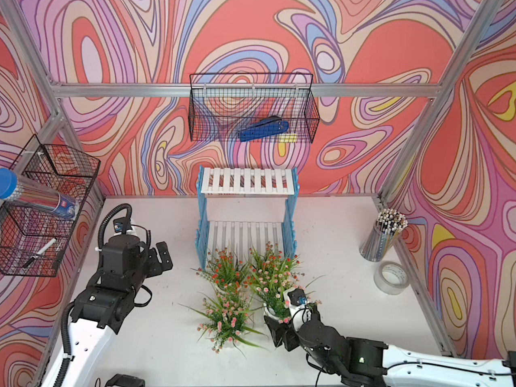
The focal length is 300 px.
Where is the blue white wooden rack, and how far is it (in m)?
(233, 217), 1.135 m
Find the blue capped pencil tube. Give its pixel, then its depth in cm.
(26, 192), 66.3 cm
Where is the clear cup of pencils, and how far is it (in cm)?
(389, 222), 90.0 cm
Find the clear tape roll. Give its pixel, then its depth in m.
(391, 277), 0.985 m
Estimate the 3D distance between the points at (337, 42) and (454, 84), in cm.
37.9
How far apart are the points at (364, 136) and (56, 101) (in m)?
1.023
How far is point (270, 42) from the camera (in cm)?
84.1
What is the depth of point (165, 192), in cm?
124.0
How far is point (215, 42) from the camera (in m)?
0.838
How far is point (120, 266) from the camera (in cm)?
52.6
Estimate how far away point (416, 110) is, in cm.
98.1
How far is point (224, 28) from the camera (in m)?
0.813
